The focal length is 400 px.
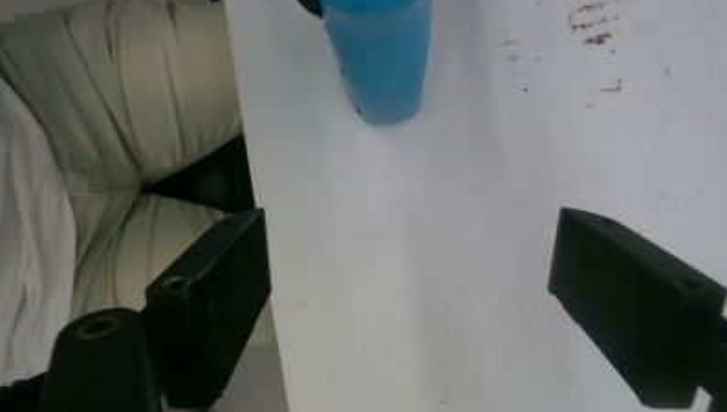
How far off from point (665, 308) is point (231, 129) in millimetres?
470

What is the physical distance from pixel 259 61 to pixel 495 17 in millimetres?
160

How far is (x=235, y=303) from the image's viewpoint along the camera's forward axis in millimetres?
82

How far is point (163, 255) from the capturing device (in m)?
0.410

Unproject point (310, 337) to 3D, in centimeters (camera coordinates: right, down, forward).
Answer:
(-3.4, 8.5, 25.6)

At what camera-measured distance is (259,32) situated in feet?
0.907

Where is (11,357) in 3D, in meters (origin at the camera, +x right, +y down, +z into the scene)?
(-0.333, 0.144, 0.382)

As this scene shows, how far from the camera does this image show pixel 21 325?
371mm

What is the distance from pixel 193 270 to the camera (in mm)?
72

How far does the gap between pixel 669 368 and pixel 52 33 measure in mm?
544

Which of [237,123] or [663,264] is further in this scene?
[237,123]

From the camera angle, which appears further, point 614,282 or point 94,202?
point 94,202

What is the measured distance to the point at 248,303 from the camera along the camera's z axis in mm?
89

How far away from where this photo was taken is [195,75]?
1.403ft

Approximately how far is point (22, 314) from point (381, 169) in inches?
14.32

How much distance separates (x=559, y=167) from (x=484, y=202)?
0.052 metres

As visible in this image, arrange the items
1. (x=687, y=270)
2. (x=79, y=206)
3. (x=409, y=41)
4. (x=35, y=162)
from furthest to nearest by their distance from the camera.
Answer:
(x=79, y=206), (x=35, y=162), (x=409, y=41), (x=687, y=270)

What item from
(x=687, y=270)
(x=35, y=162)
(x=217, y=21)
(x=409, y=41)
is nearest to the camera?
(x=687, y=270)

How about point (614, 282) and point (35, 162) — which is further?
point (35, 162)

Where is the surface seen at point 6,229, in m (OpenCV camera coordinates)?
(-0.304, 0.020, 0.344)

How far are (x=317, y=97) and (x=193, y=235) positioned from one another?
23.9cm

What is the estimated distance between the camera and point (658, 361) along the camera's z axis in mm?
69

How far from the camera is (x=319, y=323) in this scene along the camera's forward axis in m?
0.256
